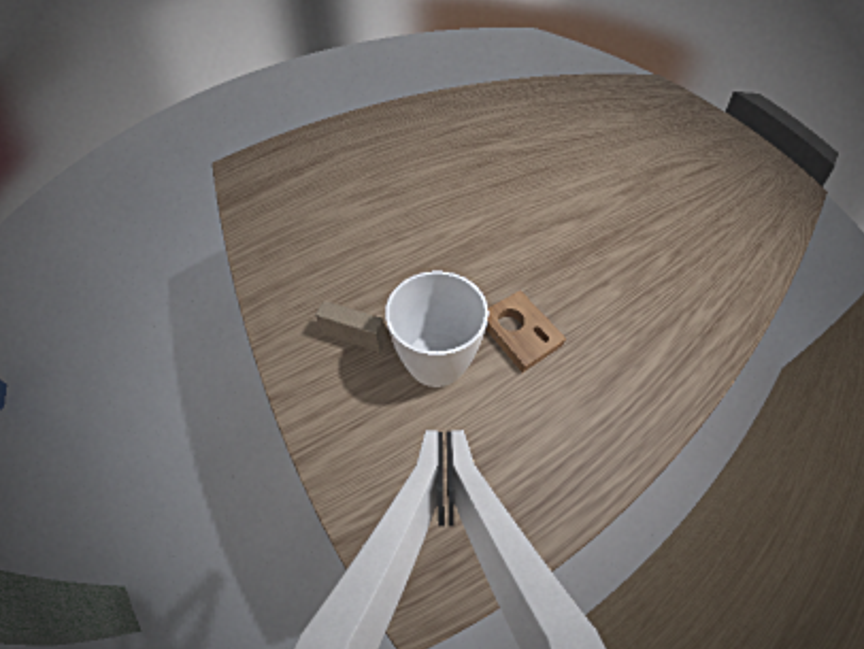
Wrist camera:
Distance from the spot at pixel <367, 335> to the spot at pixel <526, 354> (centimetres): 13.6
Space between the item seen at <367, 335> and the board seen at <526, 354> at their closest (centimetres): 8.6
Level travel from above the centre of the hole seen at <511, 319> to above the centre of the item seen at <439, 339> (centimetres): 7.5
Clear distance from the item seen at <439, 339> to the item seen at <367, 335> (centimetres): 1.7
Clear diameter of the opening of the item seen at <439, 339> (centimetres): 6.8
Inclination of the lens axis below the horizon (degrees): 56
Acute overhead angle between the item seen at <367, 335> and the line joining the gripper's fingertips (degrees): 20
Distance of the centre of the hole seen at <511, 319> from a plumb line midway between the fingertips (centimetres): 16.5
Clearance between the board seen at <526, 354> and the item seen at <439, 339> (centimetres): 2.6
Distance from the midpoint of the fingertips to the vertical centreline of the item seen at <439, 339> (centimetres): 11.8
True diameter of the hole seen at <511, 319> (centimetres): 2.5
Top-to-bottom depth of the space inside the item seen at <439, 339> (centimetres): 7.0
